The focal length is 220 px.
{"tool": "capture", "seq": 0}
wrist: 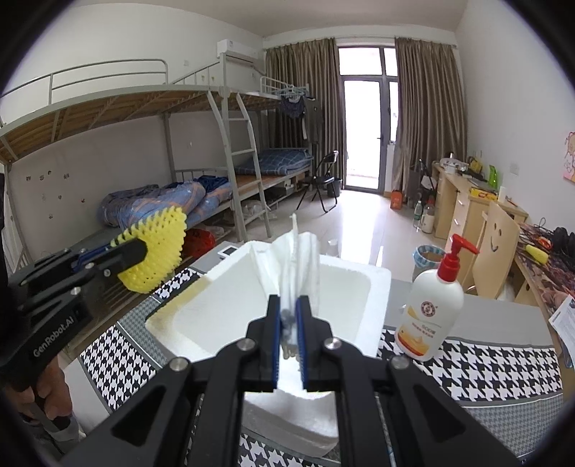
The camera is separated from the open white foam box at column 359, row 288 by 21.1 cm.
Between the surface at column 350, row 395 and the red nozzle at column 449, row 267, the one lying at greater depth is the red nozzle at column 449, row 267.
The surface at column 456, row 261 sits 19.1 cm from the camera.
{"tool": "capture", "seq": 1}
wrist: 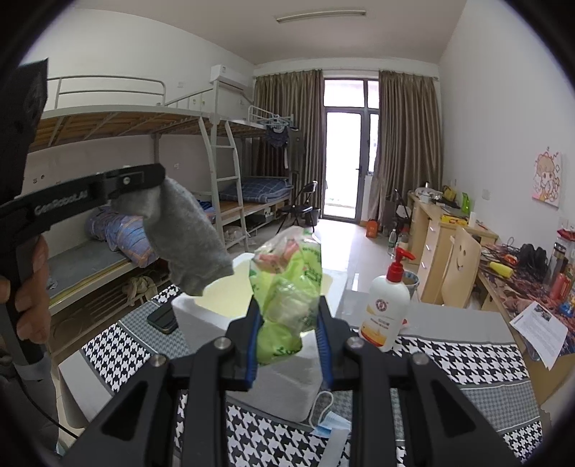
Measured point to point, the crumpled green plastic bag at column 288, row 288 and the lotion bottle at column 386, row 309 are 28.2 cm apart.
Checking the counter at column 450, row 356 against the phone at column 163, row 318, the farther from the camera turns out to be the phone.
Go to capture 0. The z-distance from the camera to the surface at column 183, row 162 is 236.4 cm.
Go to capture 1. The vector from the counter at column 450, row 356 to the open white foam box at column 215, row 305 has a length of 43.5 cm.
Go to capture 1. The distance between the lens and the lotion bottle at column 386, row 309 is 31.7 cm.
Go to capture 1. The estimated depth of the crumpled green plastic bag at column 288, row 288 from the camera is 9.9 cm.
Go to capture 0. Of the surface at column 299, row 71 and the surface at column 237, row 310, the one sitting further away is the surface at column 299, row 71.
